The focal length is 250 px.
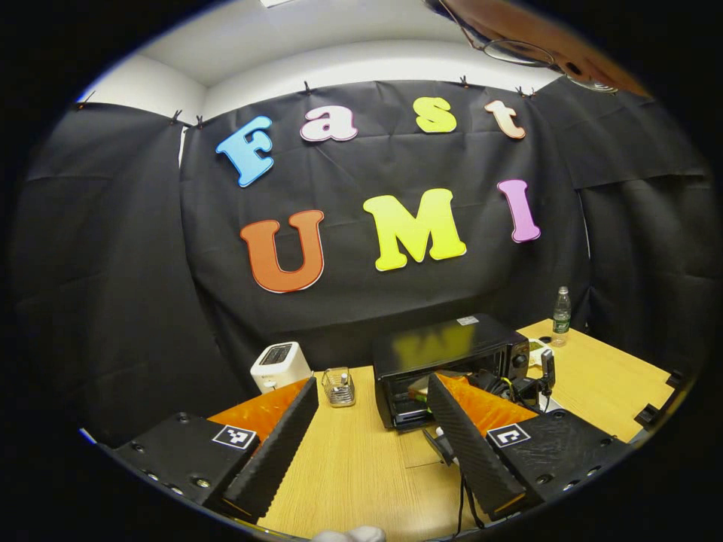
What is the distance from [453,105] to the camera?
804 mm

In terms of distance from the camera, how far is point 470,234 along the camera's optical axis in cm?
82.5

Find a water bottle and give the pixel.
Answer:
[559, 315]

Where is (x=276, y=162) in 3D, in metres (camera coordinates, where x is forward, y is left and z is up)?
(0.812, 0.336, 0.483)

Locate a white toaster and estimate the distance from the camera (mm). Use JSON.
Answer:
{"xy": [280, 365], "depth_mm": 560}

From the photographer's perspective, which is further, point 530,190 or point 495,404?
point 530,190

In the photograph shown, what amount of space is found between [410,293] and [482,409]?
0.744m

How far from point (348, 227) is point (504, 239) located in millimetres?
606

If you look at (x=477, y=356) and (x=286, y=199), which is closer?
(x=477, y=356)

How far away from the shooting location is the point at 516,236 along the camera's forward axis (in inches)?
32.07

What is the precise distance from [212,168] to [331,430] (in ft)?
3.779

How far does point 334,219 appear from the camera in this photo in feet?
2.703

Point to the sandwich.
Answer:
(420, 391)

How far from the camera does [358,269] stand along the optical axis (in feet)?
2.699

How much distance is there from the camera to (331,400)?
576 millimetres

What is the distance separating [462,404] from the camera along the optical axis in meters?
0.096

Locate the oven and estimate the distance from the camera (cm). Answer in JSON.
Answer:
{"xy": [449, 348], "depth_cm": 46.4}

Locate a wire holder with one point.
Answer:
(339, 386)

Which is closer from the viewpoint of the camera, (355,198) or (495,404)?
(495,404)

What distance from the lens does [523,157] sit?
0.796m

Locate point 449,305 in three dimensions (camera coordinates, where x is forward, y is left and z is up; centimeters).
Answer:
(82.3, -32.1, -14.1)

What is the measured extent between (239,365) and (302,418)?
962mm

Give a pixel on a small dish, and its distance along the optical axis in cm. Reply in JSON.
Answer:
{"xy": [536, 352], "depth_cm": 56.0}
